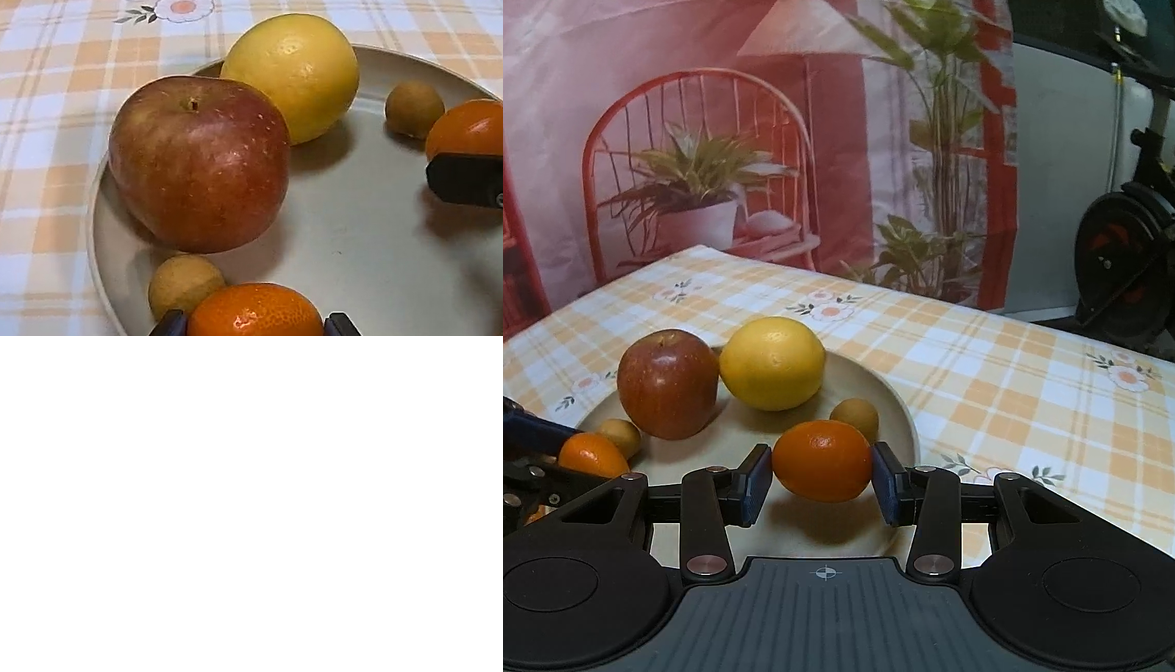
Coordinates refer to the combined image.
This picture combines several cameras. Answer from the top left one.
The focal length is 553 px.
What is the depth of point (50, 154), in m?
0.251
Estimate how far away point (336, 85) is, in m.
0.221
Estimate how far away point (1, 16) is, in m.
0.339
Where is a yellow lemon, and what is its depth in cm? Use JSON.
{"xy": [291, 74], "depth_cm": 21.5}
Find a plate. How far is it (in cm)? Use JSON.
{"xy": [358, 254], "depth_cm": 21.2}
